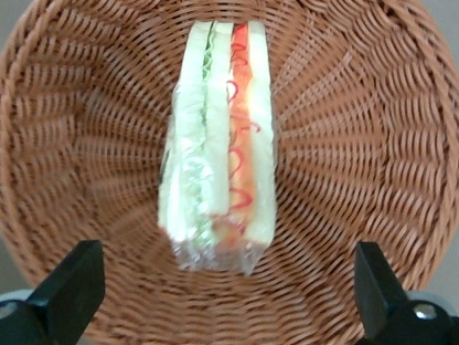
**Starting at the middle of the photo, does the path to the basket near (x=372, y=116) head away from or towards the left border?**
away from

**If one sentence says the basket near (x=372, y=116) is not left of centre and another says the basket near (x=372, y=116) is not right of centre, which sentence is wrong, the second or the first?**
the second

